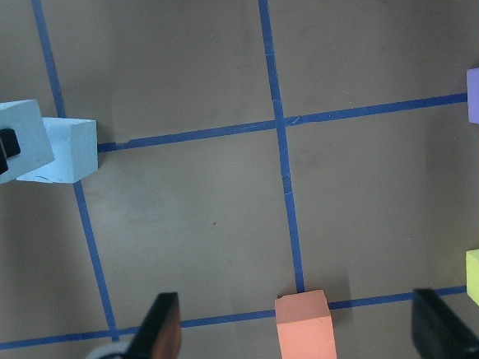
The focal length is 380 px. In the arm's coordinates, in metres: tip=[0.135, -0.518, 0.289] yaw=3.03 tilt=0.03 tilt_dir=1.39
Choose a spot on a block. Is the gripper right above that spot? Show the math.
Block: at (304, 324)
Spot straight below the gripper: (276, 176)
Offset right in the picture ≈ 0.027 m
Offset up in the picture ≈ -0.156 m
Picture right, in the arm's axes = (cos(yaw), sin(yaw)) = (cos(3.03), sin(3.03)) = (-0.994, 0.111)
Picture up, in the arm's axes = (-sin(yaw), cos(yaw)) = (-0.111, -0.994)
Move = offset right × picture right + offset up × picture up = 0.027 × (-0.994, 0.111) + (-0.156) × (-0.111, -0.994) = (-0.010, 0.158) m
Goal = tip + move = (0.135, -0.518) + (-0.010, 0.158) = (0.125, -0.360) m
Length of the move = √((-0.010)² + 0.158²) = 0.158 m
Lined up (within 0.02 m)? 0.158 ≥ 0.02, so no
